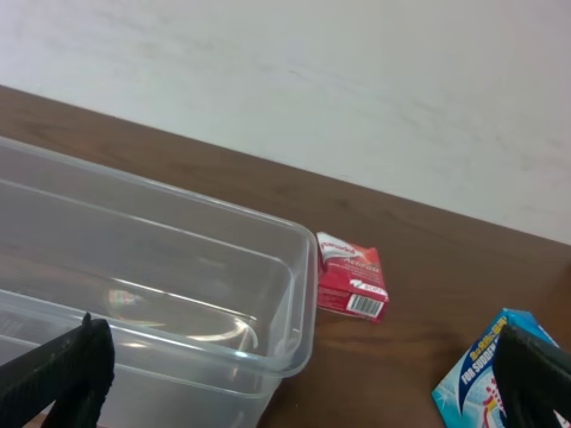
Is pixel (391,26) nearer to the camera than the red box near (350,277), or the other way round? Closer: the red box near (350,277)
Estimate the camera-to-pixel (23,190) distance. Pixel (23,190) sits about 0.280m away.
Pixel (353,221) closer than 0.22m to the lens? no
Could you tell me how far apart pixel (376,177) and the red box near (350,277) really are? About 0.297m, straight-line.
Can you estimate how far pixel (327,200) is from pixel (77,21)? Straight line: 0.424m.
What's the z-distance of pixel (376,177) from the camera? Pixel (376,177) sits about 0.617m away.
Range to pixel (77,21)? It's 0.539m away.
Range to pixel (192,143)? Pixel (192,143) sits about 0.591m away.
